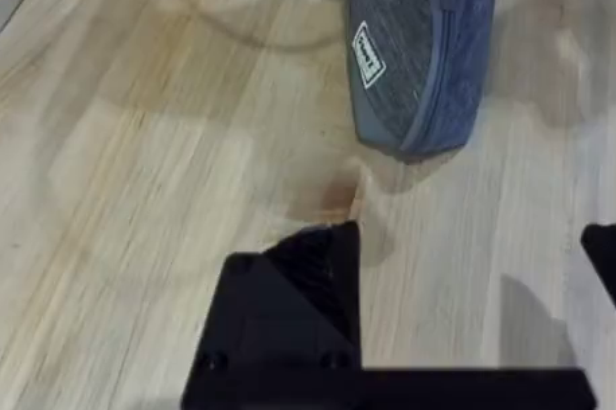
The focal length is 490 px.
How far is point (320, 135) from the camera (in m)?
0.33
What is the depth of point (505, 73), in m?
0.36
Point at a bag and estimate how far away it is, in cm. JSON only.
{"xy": [413, 58], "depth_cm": 26.9}
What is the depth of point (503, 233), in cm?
30.8
